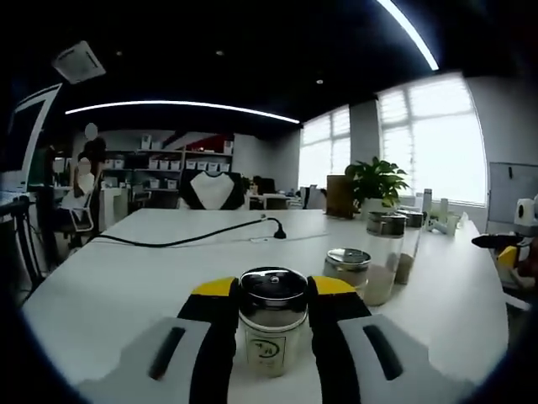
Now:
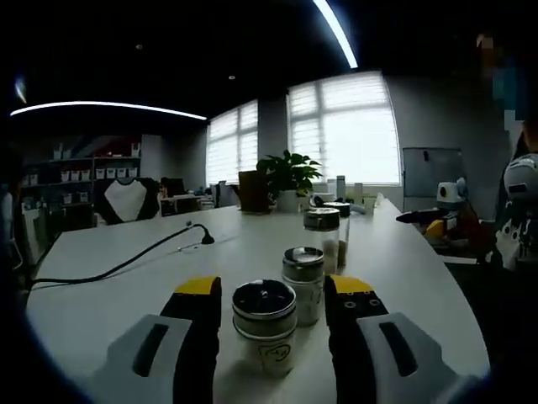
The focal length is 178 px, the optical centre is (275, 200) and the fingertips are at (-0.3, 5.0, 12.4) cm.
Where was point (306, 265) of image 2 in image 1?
[347, 267]
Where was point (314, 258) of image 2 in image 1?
[358, 262]
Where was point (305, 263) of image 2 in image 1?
[346, 264]
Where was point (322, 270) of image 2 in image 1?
[365, 277]
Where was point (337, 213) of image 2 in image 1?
[403, 219]
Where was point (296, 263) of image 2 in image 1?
[337, 263]
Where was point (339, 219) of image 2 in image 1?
[404, 226]
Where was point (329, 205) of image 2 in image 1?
[401, 212]
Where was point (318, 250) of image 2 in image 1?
[363, 253]
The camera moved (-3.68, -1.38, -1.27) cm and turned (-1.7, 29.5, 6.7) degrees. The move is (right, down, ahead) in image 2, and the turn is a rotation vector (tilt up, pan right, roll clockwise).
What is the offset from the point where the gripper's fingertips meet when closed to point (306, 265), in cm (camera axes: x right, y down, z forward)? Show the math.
Match in image 1: (347, 267)
Lens distortion: too large to triangulate
Depth ≈ 16.1 cm
Right of the camera ≈ 3.0 cm
Down from the camera ≈ 6.3 cm
Offset = (right, down, depth) − fingertips = (3.0, 6.3, 16.1) − (-0.3, 5.0, 12.4) = (3.3, 1.3, 3.7) cm
Is that point where the fingertips would close? no
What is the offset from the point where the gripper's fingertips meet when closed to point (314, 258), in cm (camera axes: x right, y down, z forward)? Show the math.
Match in image 1: (358, 262)
Lens distortion: too large to triangulate
Depth ≈ 16.5 cm
Right of the camera ≈ 3.9 cm
Down from the camera ≈ 5.8 cm
Offset = (right, down, depth) − fingertips = (3.9, 5.8, 16.5) − (-0.3, 5.0, 12.4) = (4.2, 0.8, 4.1) cm
Is that point where the fingertips would close? no
